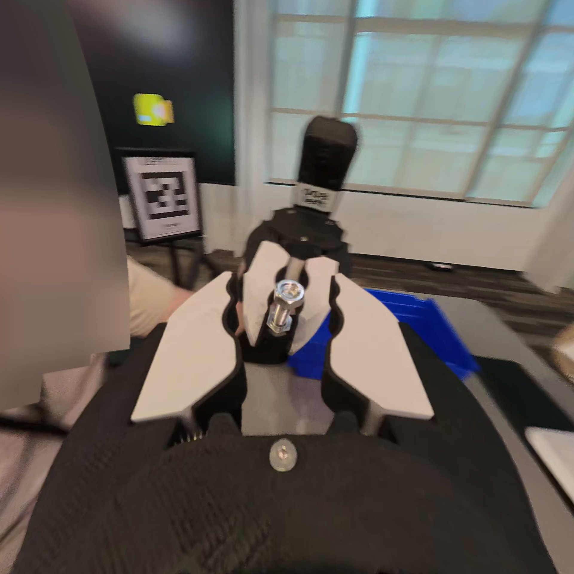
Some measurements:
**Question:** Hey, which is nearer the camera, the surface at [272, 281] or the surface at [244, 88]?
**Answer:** The surface at [272, 281].

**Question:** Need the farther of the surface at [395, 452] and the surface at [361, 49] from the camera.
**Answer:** The surface at [361, 49].

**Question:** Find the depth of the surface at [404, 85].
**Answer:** Approx. 7 feet.

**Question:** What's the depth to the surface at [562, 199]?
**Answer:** Approx. 8 feet.

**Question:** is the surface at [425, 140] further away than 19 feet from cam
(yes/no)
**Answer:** No.

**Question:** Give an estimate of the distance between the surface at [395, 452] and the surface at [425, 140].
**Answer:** Approx. 10 feet.

